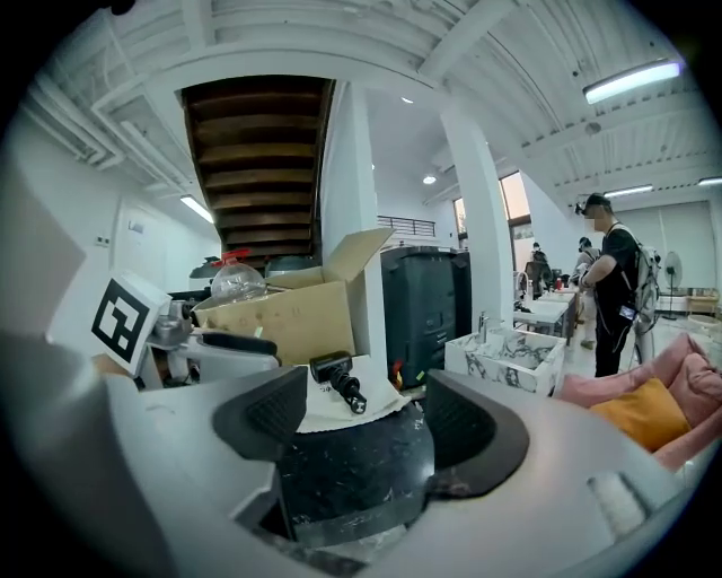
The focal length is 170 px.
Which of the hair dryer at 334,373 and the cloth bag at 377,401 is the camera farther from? the hair dryer
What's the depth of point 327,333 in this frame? 56.8 centimeters
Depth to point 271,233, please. 210.4 centimeters
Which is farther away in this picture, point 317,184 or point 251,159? point 317,184
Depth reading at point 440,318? 105.4 centimeters
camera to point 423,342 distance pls 99.8 centimeters
